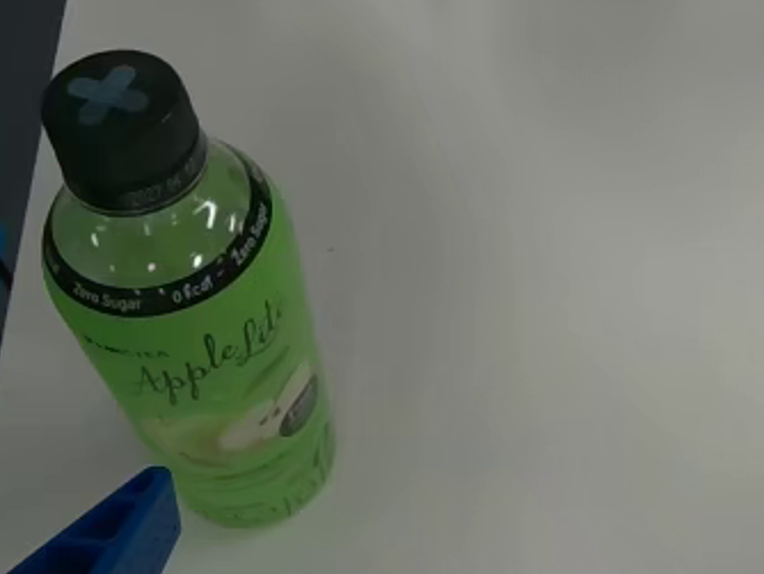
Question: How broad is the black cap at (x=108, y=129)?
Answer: Close to 2.9 centimeters.

